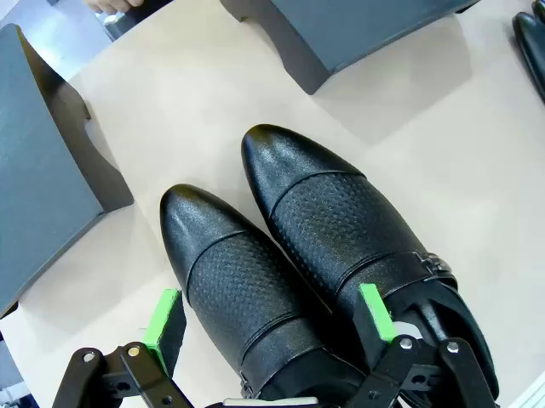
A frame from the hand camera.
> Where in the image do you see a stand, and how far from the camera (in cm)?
(358, 34), 20 centimetres
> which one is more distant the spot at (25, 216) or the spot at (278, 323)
spot at (25, 216)
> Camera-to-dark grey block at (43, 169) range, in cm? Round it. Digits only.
20
